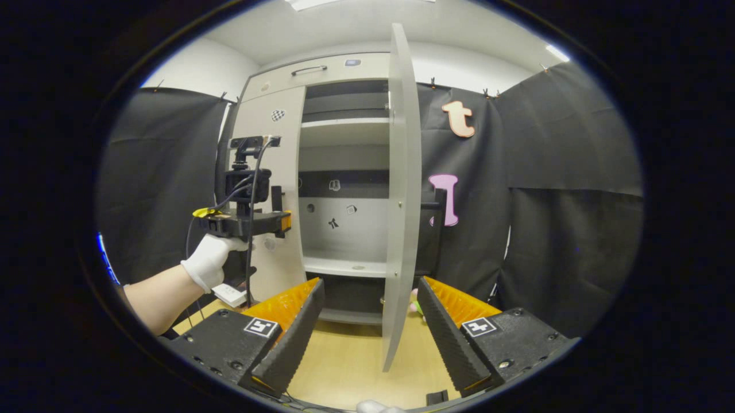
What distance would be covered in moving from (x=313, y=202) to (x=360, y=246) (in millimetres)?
245

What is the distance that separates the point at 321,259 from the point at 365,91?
0.566 meters

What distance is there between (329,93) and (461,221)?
27.79 inches

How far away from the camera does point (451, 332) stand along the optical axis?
0.067 metres

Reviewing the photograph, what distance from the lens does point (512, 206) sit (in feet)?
2.103

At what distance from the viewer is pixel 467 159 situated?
2.149 feet

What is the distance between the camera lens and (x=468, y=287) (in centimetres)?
71.9

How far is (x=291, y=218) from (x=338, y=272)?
0.204 meters

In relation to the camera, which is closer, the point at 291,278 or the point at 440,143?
the point at 291,278

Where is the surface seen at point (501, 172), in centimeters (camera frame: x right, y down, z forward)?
(58.6, -19.2, 64.5)

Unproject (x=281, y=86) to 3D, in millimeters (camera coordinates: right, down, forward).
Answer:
(-221, -360, 324)

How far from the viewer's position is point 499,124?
61.3 centimetres

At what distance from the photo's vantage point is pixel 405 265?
17.4 centimetres

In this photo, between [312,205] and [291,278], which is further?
[312,205]

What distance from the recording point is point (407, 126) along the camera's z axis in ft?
0.478

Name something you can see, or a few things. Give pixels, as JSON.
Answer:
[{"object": "pale wood floor", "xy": [344, 373]}]

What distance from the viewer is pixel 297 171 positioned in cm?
38.8
